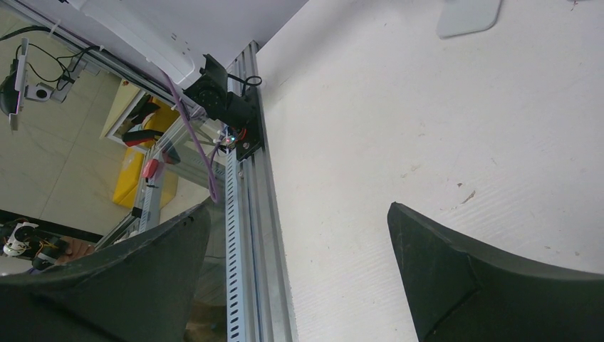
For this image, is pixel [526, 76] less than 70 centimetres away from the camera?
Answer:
yes
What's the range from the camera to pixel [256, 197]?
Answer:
53.2 centimetres
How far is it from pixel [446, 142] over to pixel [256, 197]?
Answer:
31.6 centimetres
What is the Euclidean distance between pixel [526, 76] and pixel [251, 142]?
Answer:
44.1 centimetres
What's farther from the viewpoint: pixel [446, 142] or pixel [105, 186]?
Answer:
pixel [105, 186]
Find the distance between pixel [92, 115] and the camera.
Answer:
282.0 centimetres
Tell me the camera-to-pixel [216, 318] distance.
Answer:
48.1 centimetres
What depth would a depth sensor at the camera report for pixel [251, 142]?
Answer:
60.2 centimetres
